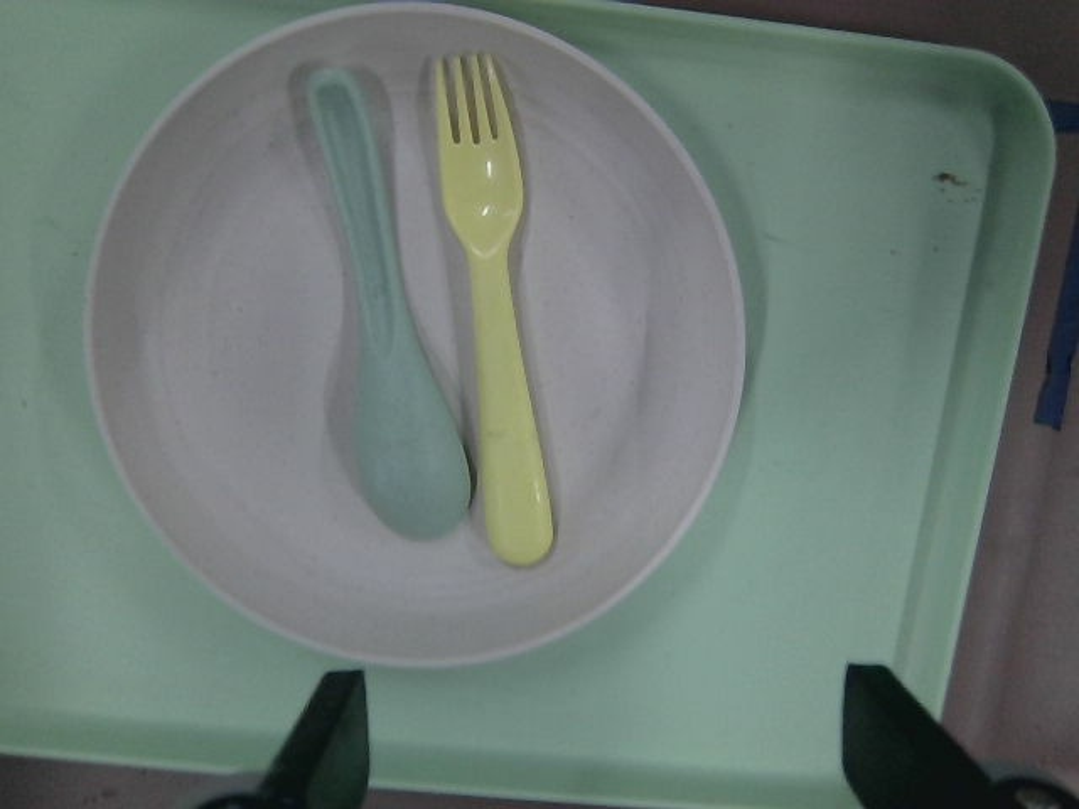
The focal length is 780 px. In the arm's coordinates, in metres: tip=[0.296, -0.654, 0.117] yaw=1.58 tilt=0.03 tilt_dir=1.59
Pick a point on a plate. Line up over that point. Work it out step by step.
Plate: pixel (223, 336)
Where the gripper would land: (569, 539)
Gap right in the image: about -0.112 m
Gap up in the image: about 0.073 m
Image right, in the arm's axes = (cos(yaw), sin(yaw)) = (cos(1.58), sin(1.58)) = (-0.009, 1.000)
Image up, in the arm's axes = (-sin(yaw), cos(yaw)) = (-1.000, -0.009)
Move = gap right * image right + gap up * image up = -0.112 * (-0.009, 1.000) + 0.073 * (-1.000, -0.009) = (-0.072, -0.113) m
New position = tip + move = (0.296, -0.654) + (-0.072, -0.113) = (0.224, -0.767) m
Distance to move = sqrt((-0.072)^2 + (-0.113)^2) = 0.134 m
Lined up to begin with (within 0.02 m)? 0.134 >= 0.02, so no
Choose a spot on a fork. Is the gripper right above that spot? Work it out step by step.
Fork: pixel (477, 147)
Where the gripper would land: (569, 539)
Gap right in the image: about -0.027 m
Gap up in the image: about 0.129 m
Image right, in the arm's axes = (cos(yaw), sin(yaw)) = (cos(1.58), sin(1.58)) = (-0.009, 1.000)
Image up, in the arm's axes = (-sin(yaw), cos(yaw)) = (-1.000, -0.009)
Move = gap right * image right + gap up * image up = -0.027 * (-0.009, 1.000) + 0.129 * (-1.000, -0.009) = (-0.129, -0.028) m
New position = tip + move = (0.296, -0.654) + (-0.129, -0.028) = (0.167, -0.682) m
Distance to move = sqrt((-0.129)^2 + (-0.028)^2) = 0.132 m
Lined up (within 0.02 m)? 0.132 >= 0.02, so no
